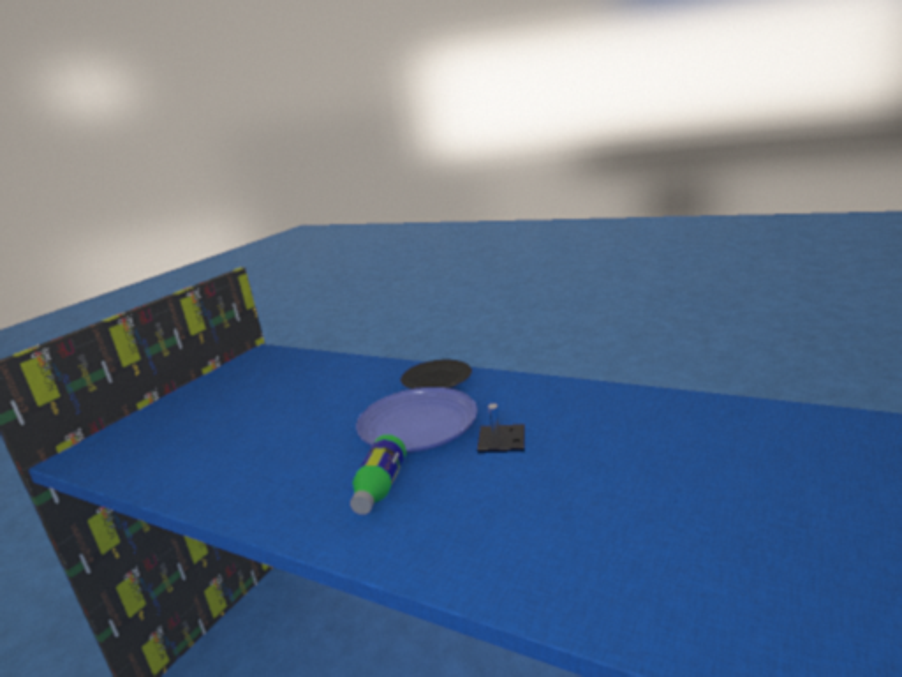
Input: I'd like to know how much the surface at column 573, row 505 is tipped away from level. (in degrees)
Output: around 0°
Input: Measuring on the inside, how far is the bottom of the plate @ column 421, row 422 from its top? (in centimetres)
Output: around 2.2 cm
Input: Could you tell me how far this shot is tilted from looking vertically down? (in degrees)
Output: around 68°
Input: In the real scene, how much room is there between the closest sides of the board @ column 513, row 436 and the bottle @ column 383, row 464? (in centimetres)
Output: around 11.3 cm
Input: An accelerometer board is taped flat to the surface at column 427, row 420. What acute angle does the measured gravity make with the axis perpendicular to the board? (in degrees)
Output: around 0°
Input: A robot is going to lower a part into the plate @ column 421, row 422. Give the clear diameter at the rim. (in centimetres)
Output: around 21.1 cm
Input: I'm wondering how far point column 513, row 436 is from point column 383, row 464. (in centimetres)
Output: around 22.9 cm
